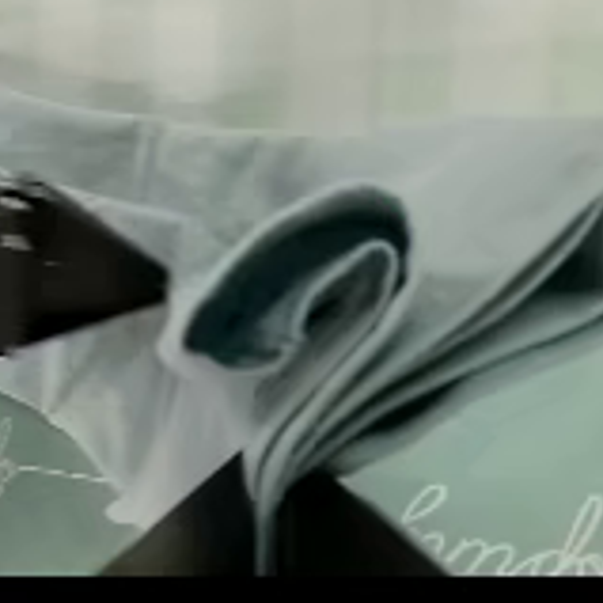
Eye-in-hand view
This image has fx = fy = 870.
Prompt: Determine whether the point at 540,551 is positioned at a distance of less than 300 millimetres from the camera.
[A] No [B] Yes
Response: [A]

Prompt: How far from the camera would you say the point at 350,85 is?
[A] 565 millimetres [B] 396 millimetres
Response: [B]

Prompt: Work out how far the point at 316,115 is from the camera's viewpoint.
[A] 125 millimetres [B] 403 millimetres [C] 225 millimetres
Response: [B]

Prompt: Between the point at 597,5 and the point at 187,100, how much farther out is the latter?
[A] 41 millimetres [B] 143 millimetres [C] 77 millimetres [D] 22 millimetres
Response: [C]

